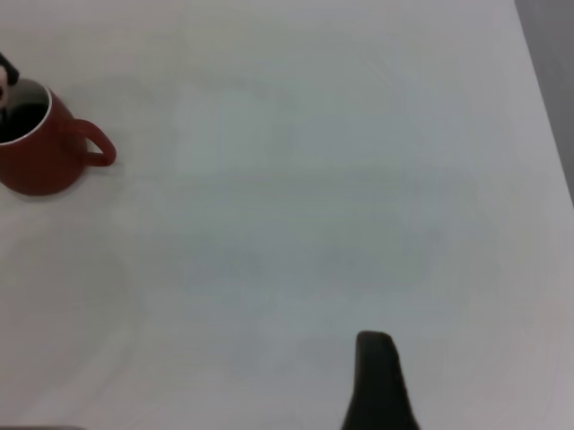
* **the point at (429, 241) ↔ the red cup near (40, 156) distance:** 15 inches
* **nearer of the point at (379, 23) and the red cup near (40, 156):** The red cup near (40, 156)
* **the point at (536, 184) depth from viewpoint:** 22 inches
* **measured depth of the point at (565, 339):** 19 inches
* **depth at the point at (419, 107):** 24 inches
